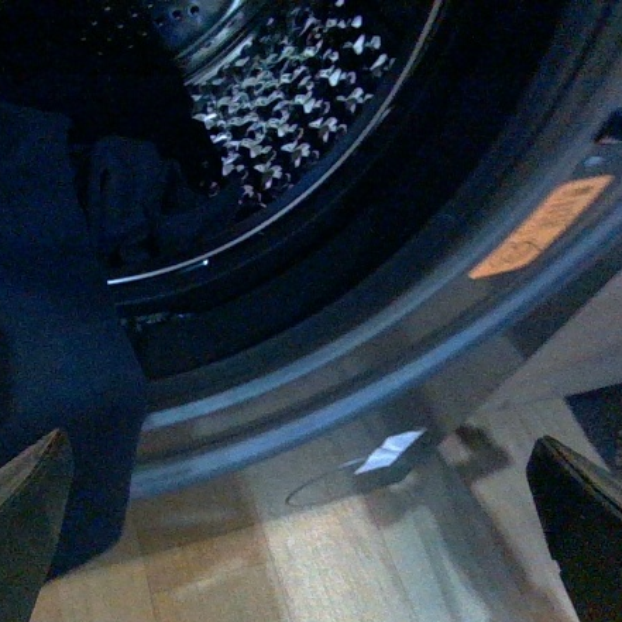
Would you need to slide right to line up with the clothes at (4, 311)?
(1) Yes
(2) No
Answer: 2
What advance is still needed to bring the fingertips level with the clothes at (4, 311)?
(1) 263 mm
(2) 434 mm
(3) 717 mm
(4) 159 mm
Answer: 4
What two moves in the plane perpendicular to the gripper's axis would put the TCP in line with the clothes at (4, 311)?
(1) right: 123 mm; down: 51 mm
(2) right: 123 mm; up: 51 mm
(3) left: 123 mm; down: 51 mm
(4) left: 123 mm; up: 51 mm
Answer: 3
